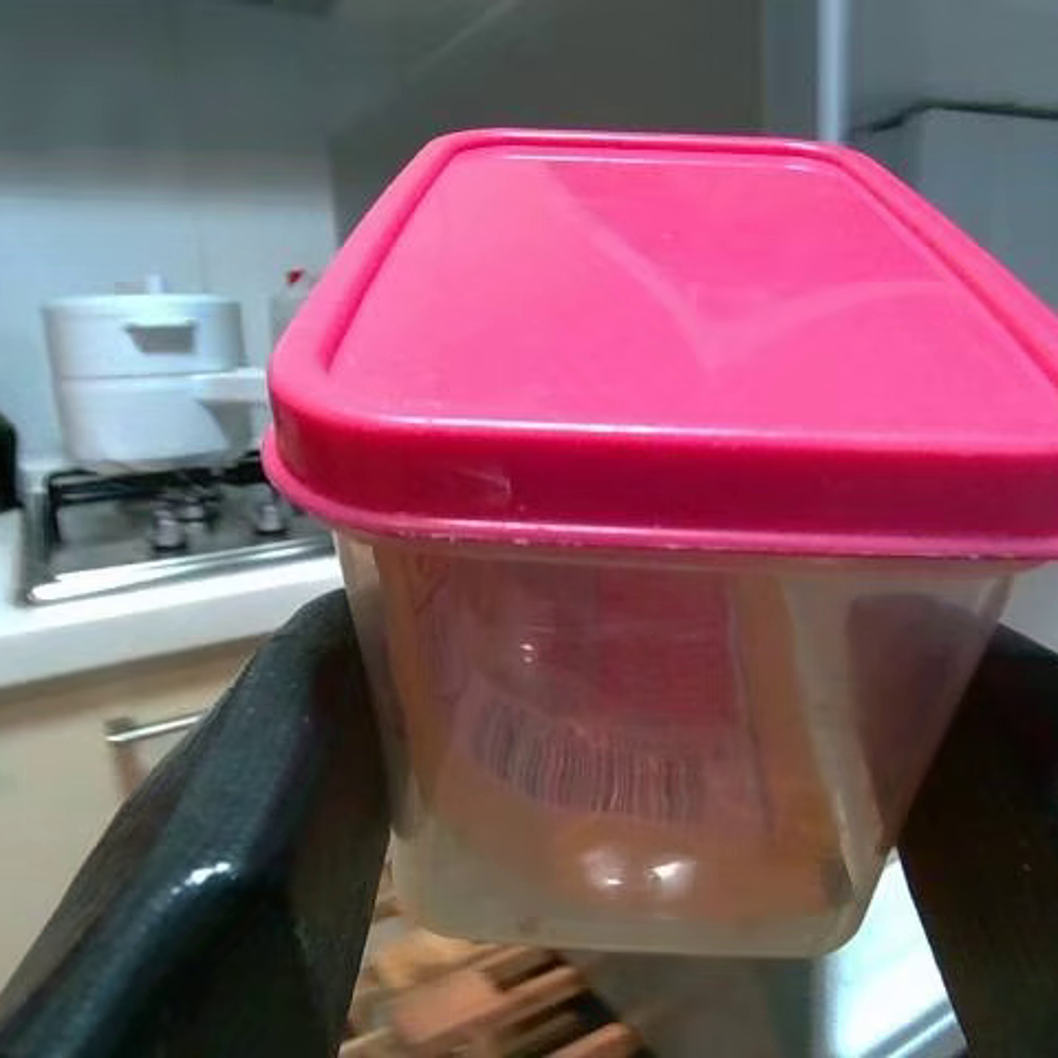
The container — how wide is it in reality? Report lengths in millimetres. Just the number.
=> 66
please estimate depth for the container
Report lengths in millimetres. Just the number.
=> 58
